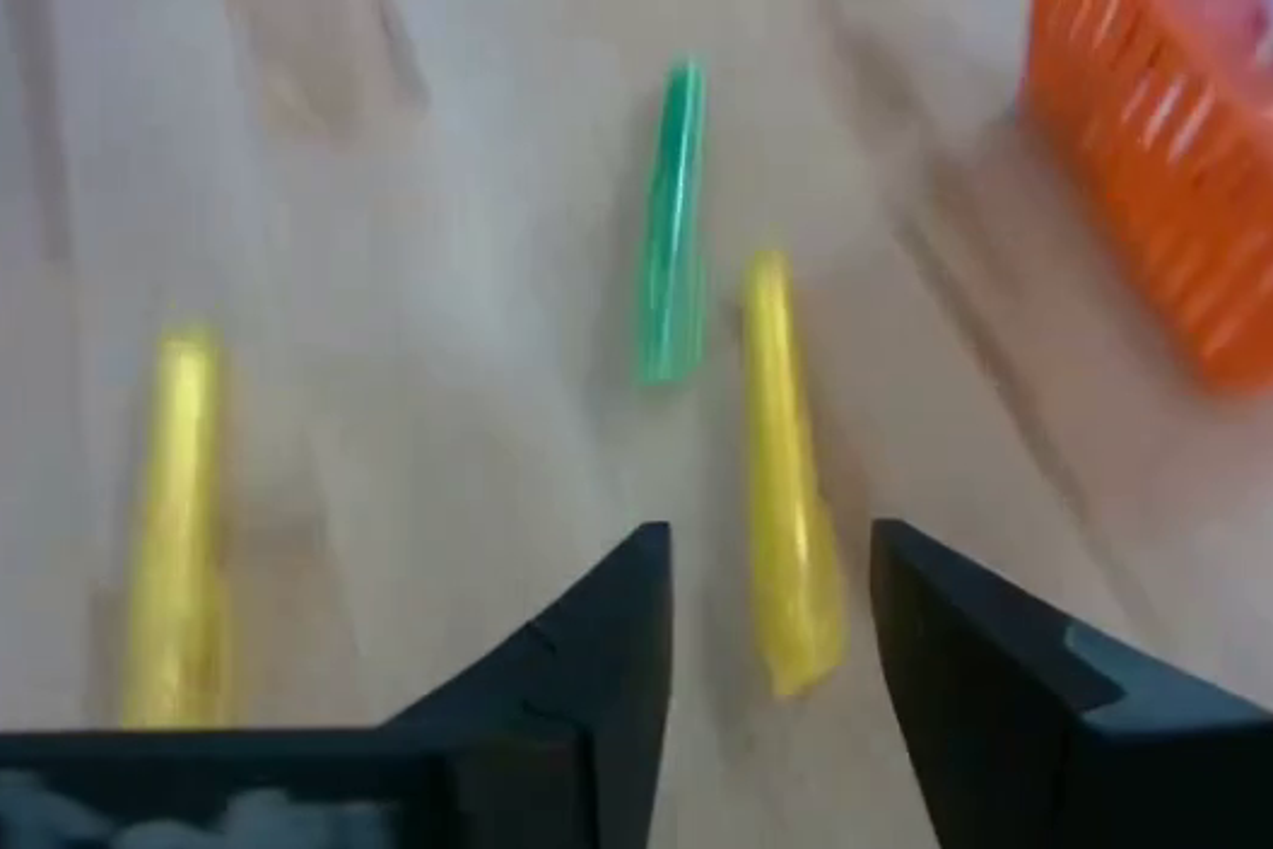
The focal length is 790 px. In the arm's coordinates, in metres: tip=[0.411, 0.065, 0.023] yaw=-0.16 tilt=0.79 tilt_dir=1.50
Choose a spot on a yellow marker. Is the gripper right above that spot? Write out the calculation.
Yellow marker: at (799, 594)
Going straight down, the gripper lands at: (787, 605)
Error right in the image ≈ 0.003 m
Error up in the image ≈ 0.002 m
Image right, in the arm's axes = (cos(yaw), sin(yaw)) = (cos(-0.16), sin(-0.16)) = (0.987, -0.159)
Image up, in the arm's axes = (-sin(yaw), cos(yaw)) = (0.159, 0.987)
Move = error right × image right + error up × image up = 0.003 × (0.987, -0.159) + 0.002 × (0.159, 0.987) = (0.003, 0.001) m
New position = tip + move = (0.411, 0.065) + (0.003, 0.001) = (0.414, 0.066) m
Distance to move = √(0.003² + 0.001²) = 0.003 m
Lined up (within 0.02 m)? 0.003 < 0.02, so yes
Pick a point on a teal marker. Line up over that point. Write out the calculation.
Teal marker: at (671, 254)
Going straight down, the gripper lands at: (787, 605)
Error right in the image ≈ -0.022 m
Error up in the image ≈ 0.074 m
Image right, in the arm's axes = (cos(yaw), sin(yaw)) = (cos(-0.16), sin(-0.16)) = (0.987, -0.159)
Image up, in the arm's axes = (-sin(yaw), cos(yaw)) = (0.159, 0.987)
Move = error right × image right + error up × image up = -0.022 × (0.987, -0.159) + 0.074 × (0.159, 0.987) = (-0.010, 0.077) m
New position = tip + move = (0.411, 0.065) + (-0.010, 0.077) = (0.401, 0.142) m
Distance to move = √((-0.010)² + 0.077²) = 0.078 m
Lined up before the move (within 0.02 m)? 0.078 ≥ 0.02, so no
